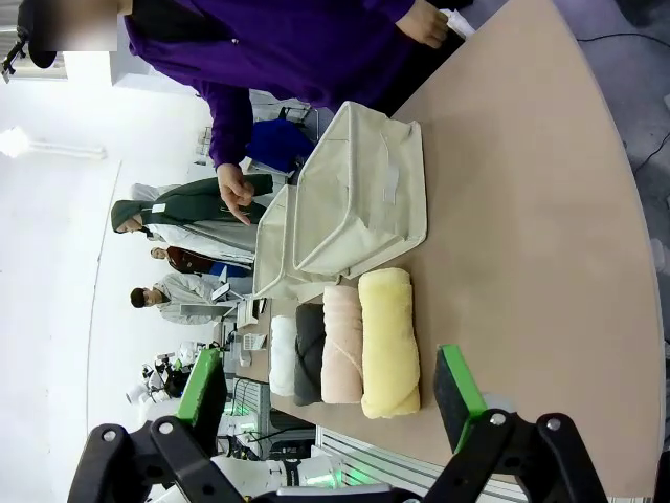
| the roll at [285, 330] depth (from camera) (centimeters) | 95.1 |
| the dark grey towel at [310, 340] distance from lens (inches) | 30.4 |
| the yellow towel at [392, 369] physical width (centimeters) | 7.3 |
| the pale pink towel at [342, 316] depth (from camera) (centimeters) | 66.6 |
